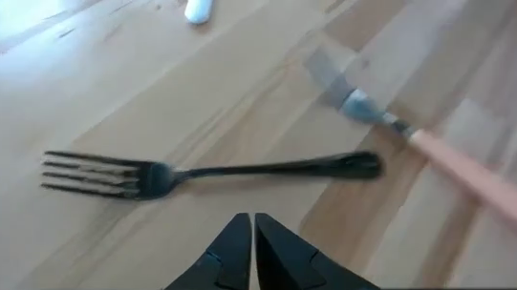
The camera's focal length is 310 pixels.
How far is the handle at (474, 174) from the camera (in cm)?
22.3
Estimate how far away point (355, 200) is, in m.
0.197
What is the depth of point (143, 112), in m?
0.205
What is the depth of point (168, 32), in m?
0.240
